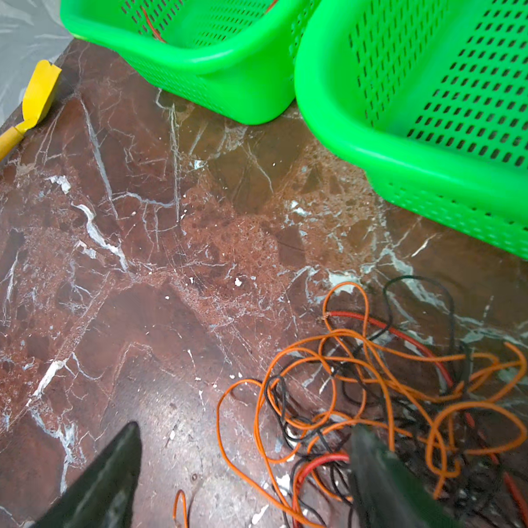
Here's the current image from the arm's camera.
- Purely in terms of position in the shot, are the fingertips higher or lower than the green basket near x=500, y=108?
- lower
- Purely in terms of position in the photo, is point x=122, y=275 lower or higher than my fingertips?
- higher
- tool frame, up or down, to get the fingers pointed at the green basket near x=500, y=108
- up
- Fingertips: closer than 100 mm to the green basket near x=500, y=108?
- no
